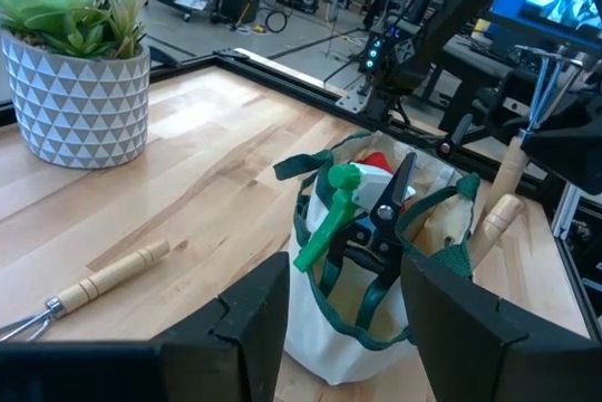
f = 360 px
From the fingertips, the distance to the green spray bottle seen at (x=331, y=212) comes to 11.6 cm.
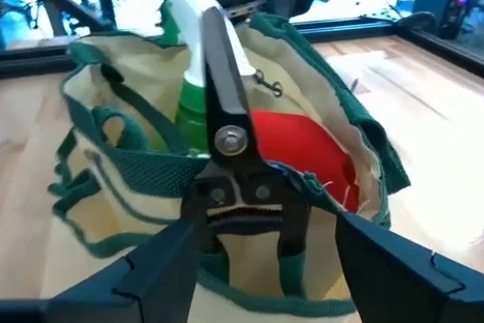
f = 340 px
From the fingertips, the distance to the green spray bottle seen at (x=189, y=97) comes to 12.5 cm.
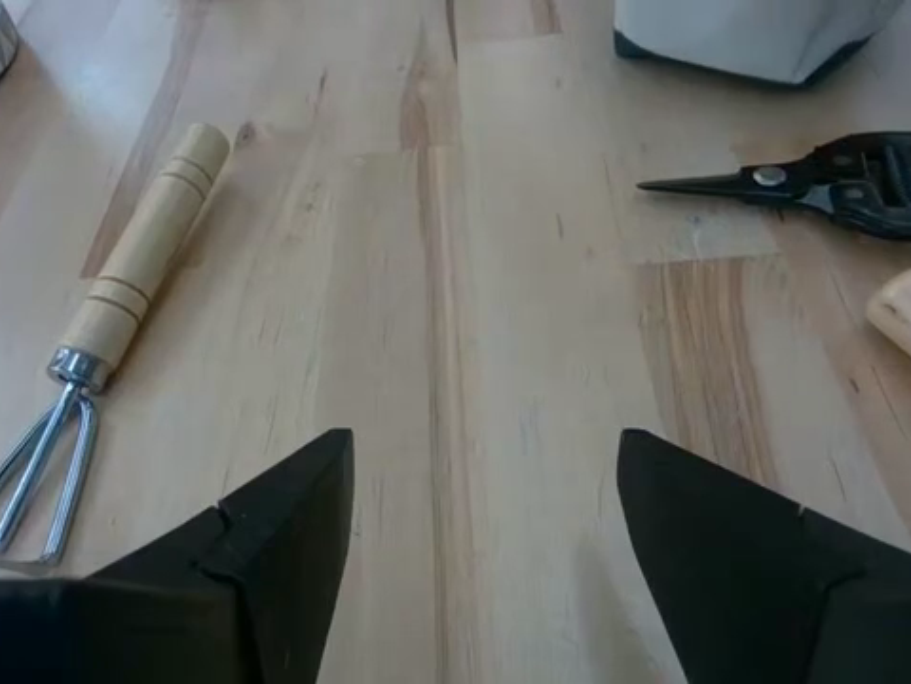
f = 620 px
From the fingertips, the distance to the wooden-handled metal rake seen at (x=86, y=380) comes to 12.4 cm.
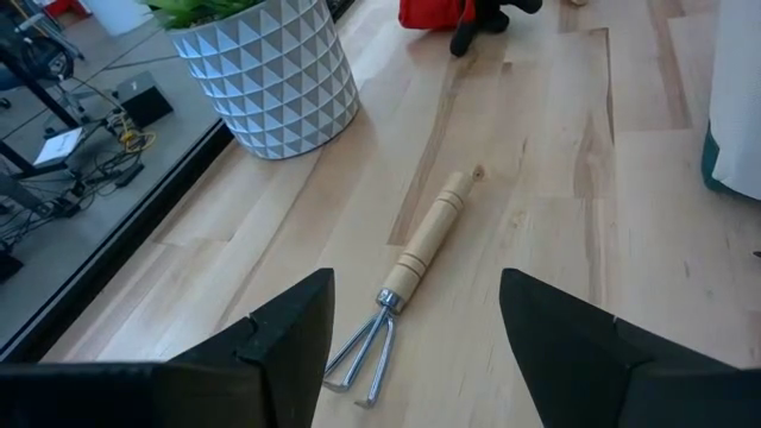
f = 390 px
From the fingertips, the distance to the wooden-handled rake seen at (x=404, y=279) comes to 10.4 cm.
